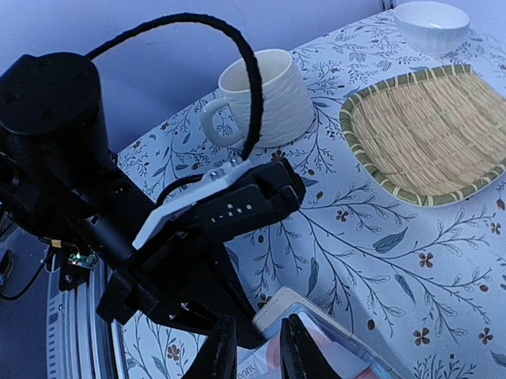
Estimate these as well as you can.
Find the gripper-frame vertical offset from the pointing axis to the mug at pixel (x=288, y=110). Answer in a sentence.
For the arm to point straight at the mug at pixel (x=288, y=110), its up/down shift in the gripper frame is 4.2 centimeters up.
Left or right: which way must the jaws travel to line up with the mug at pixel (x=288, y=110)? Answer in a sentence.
Horizontally, the mug at pixel (x=288, y=110) is offset from the gripper to the right.
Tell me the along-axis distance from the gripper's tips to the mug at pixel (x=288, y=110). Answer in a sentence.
The axial distance from the jaws to the mug at pixel (x=288, y=110) is 23.0 centimeters.
